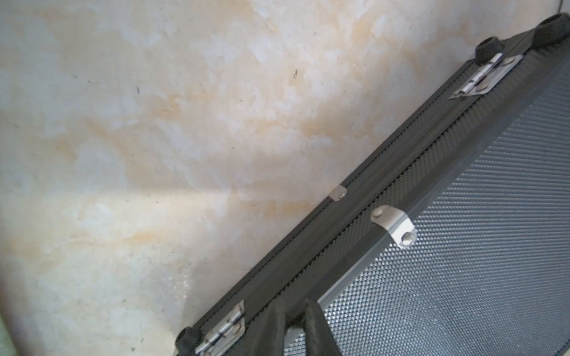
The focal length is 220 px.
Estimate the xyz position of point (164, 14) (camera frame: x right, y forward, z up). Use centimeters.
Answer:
(-5.9, 10.6, 7.5)

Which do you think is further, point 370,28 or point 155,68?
point 370,28

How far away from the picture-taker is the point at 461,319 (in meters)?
0.128

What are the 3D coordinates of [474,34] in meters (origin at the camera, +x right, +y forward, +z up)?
(0.134, 0.153, 0.095)

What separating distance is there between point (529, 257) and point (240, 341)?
17.3 centimetres

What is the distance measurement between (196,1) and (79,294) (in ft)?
0.537

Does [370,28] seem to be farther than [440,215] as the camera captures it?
Yes

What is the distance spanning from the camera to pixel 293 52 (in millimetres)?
125

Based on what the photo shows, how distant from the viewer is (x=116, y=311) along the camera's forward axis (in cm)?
13.1

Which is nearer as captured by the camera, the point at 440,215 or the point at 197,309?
the point at 440,215

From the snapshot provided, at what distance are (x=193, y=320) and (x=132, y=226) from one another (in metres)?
0.072

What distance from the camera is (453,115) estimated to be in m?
0.116

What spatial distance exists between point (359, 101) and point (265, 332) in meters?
0.131

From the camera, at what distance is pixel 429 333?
0.401 feet

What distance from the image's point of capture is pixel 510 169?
0.347ft

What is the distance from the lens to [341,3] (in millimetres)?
126

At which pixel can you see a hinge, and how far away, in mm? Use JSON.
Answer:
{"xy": [223, 330], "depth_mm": 114}

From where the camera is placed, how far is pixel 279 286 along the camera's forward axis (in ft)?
0.354
